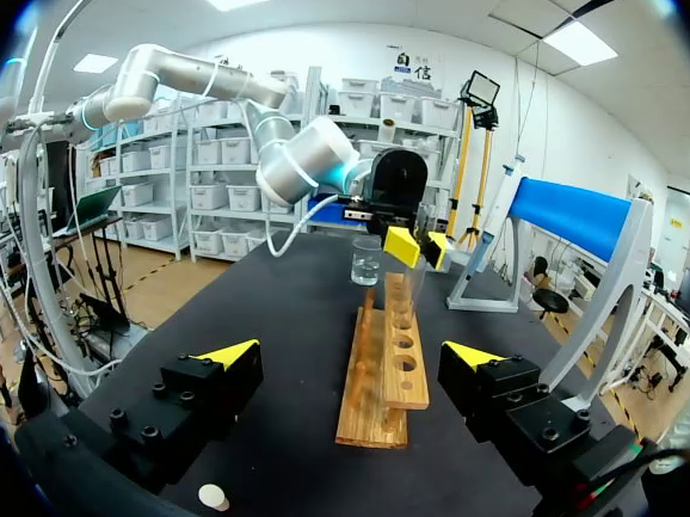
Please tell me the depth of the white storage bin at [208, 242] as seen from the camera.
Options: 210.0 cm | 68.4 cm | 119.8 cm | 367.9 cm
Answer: 210.0 cm
